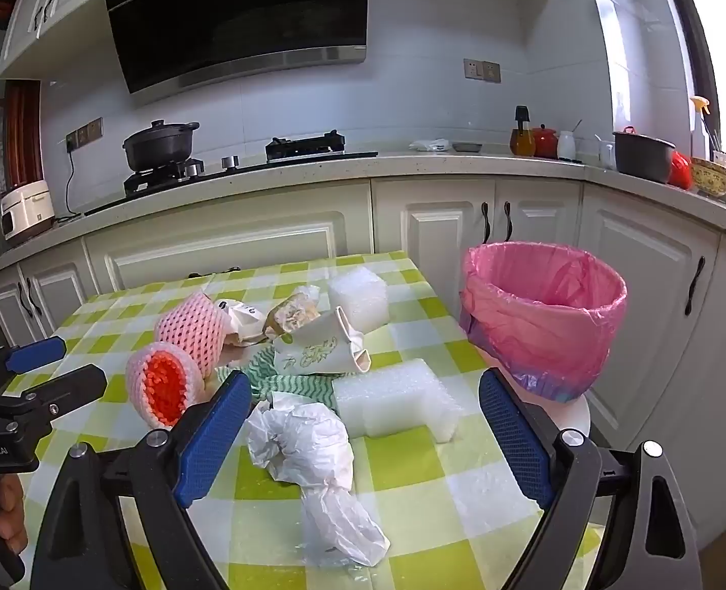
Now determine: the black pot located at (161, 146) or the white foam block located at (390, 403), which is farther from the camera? black pot
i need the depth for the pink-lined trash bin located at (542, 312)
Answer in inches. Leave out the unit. 10.9
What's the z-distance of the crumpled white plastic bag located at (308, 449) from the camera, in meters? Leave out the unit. 0.183
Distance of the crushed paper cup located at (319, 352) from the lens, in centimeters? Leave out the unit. 26.2
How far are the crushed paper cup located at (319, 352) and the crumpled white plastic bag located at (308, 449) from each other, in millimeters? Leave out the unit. 94
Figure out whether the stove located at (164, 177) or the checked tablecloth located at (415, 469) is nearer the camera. checked tablecloth
